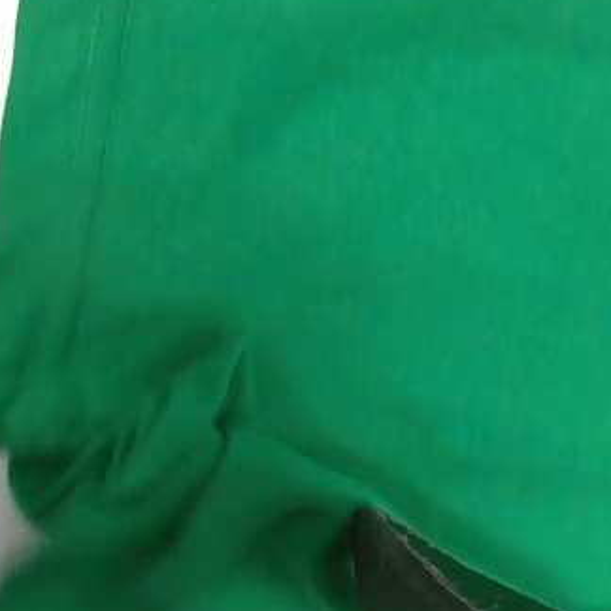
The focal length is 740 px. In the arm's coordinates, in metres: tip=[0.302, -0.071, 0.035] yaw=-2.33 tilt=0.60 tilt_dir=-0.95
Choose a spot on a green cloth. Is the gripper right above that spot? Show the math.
Green cloth: pixel (415, 231)
Going straight down, the gripper lands at: (160, 488)
Offset right in the picture ≈ 0.057 m
Offset up in the picture ≈ 0.057 m
Picture right, in the arm's axes = (cos(yaw), sin(yaw)) = (cos(-2.33), sin(-2.33)) = (-0.688, -0.725)
Picture up, in the arm's axes = (-sin(yaw), cos(yaw)) = (0.725, -0.688)
Move = offset right × picture right + offset up × picture up = 0.057 × (-0.688, -0.725) + 0.057 × (0.725, -0.688) = (0.002, -0.081) m
Target = tip + move = (0.302, -0.071) + (0.002, -0.081) = (0.304, -0.152) m
Length of the move = √(0.002² + (-0.081)²) = 0.081 m
Lined up (within 0.02 m)? 0.081 ≥ 0.02, so no
